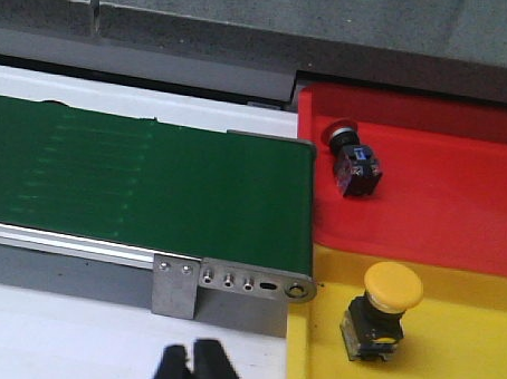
In the frame, the red tray at [460, 198] relative to the yellow-capped btn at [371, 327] is on the right.
The answer for where the red tray at [460, 198] is vertically in the image relative to the yellow-capped btn is up.
Pushing the yellow button to the red tray at [460, 198] moves it, in depth from the camera, farther
